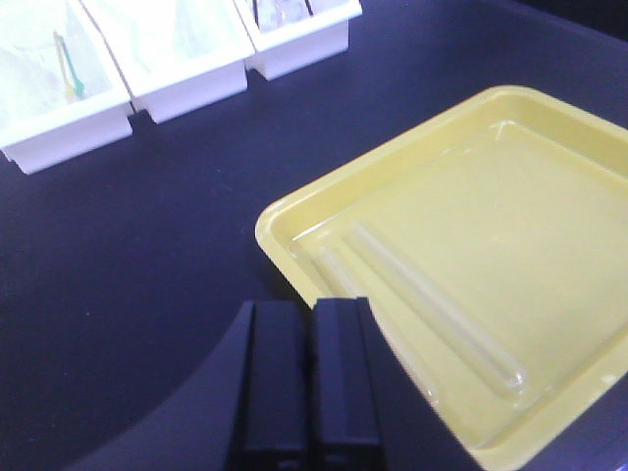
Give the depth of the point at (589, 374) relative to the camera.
It's 11.6in away.
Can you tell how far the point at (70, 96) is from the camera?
Estimated at 25.8in.
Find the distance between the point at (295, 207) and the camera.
It's 16.9in away.
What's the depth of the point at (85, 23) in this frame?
The camera is 22.8in from the point at (85, 23).
